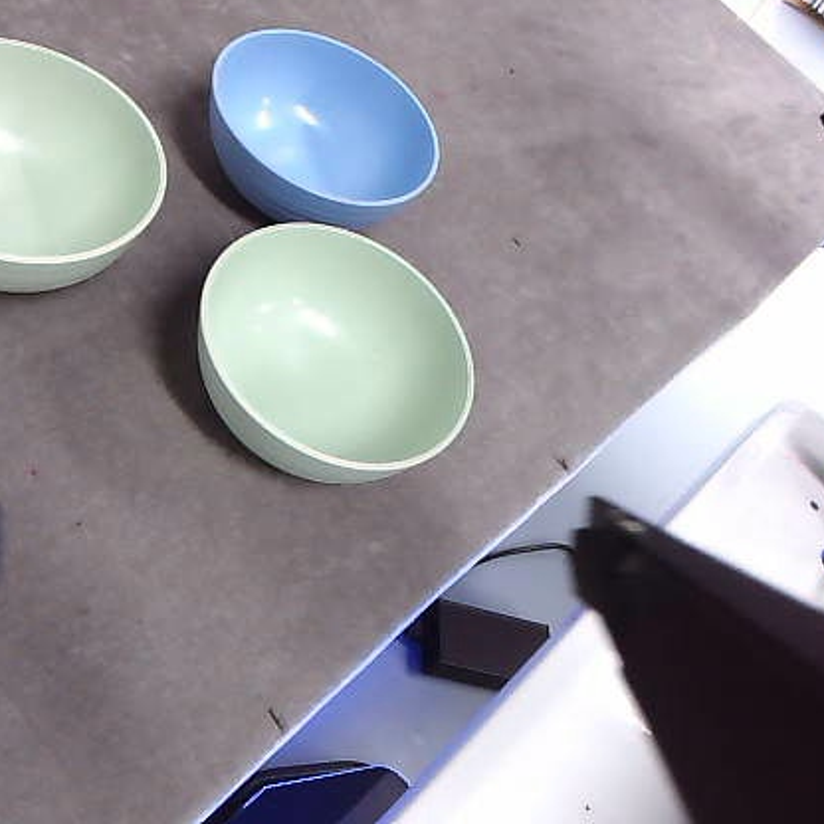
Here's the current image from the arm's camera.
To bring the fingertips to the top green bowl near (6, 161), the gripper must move 14.3 cm to the left, 0.2 cm up and 34.3 cm forward.
